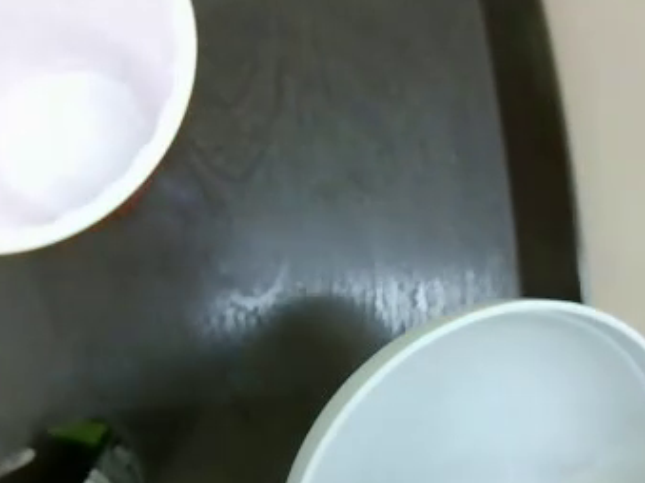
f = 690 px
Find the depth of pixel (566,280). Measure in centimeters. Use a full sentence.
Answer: The depth of pixel (566,280) is 30.0cm.
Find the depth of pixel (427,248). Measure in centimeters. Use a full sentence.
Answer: The depth of pixel (427,248) is 29.6cm.
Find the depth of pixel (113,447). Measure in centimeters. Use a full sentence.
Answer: The depth of pixel (113,447) is 23.9cm.
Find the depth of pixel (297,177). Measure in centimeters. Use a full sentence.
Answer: The depth of pixel (297,177) is 28.4cm.
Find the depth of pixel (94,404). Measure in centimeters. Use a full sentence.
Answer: The depth of pixel (94,404) is 25.5cm.
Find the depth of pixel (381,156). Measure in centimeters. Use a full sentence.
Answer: The depth of pixel (381,156) is 29.3cm.
